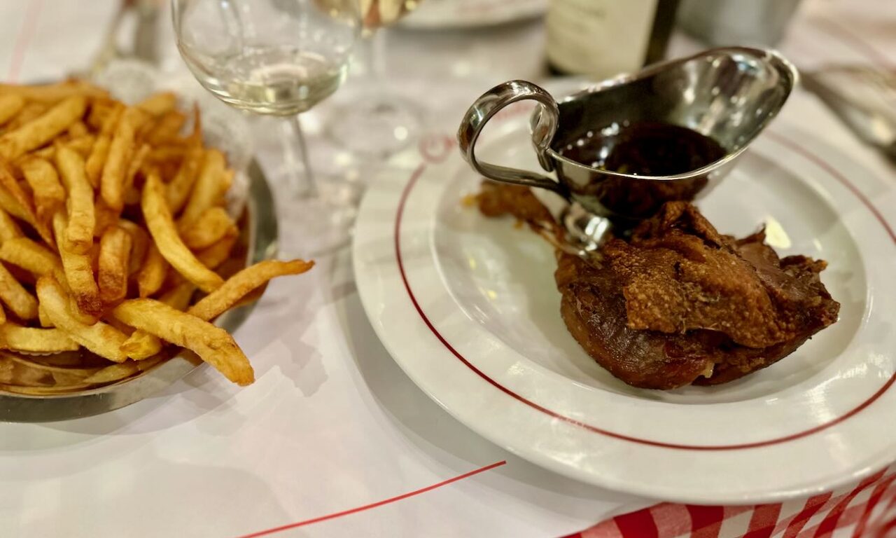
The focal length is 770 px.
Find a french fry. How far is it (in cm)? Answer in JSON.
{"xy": [189, 336], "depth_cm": 28.7}
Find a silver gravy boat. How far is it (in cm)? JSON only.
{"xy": [626, 101], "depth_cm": 39.0}
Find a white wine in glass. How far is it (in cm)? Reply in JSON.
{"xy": [274, 80], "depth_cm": 37.0}
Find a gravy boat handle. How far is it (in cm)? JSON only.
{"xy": [538, 133], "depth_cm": 32.3}
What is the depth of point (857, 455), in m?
0.268
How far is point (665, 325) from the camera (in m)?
0.285
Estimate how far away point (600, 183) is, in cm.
34.0
